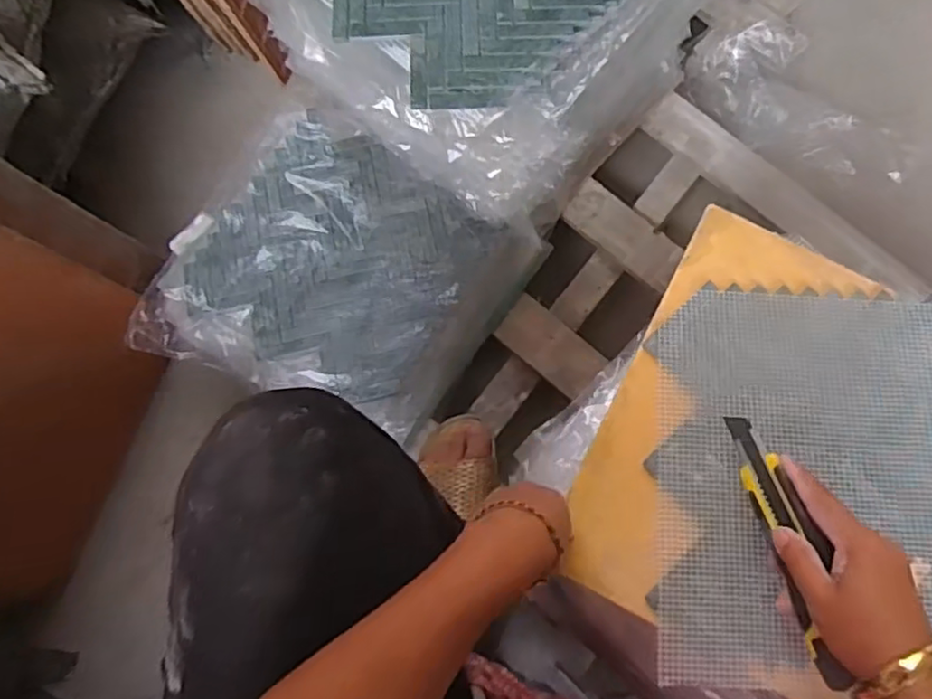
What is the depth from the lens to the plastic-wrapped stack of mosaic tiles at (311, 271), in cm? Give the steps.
Opposite edges: (192, 219), (457, 377)
Physical size across the view ~ 34.5 cm
Apparent size = sqrt((457 - 192)**2 + (377 - 219)**2) = 309 px
Focal length ~ 670 px
Distance from the camera = focal length * physical size / apparent size = 670 * 34.5 / 309 = 74.8 cm
